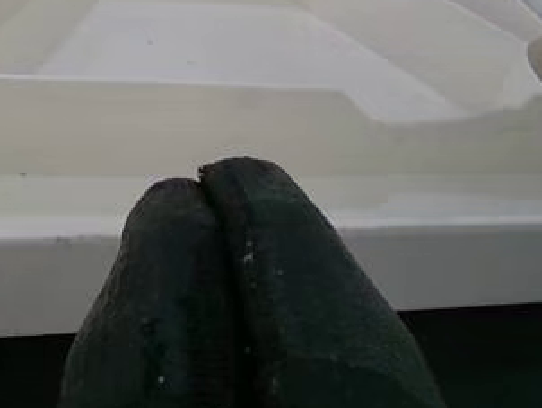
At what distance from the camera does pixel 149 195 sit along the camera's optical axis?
3.51 inches

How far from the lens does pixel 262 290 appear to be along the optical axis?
0.226 ft

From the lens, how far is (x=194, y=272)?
7.1cm

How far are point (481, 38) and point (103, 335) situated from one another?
257 mm

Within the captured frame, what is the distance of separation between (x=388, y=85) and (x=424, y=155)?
60 mm

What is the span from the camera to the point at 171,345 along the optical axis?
6.3 centimetres

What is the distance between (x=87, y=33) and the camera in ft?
0.889

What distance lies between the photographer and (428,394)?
66 mm

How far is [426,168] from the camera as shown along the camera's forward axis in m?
0.259

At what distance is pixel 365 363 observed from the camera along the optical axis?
2.53 inches

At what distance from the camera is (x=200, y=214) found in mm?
81

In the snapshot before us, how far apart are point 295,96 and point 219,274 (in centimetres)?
15.4

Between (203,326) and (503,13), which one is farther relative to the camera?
(503,13)

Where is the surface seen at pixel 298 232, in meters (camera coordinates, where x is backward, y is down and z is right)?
(-0.076, 0.003, 0.003)

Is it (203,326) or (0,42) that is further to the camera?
(0,42)

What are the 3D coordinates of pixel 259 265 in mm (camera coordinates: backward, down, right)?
(-72, 6, -1)

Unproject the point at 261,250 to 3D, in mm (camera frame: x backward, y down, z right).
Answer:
(-73, 4, -1)

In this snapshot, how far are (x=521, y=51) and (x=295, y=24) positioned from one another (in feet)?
0.307

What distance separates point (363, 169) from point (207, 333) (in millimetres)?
187
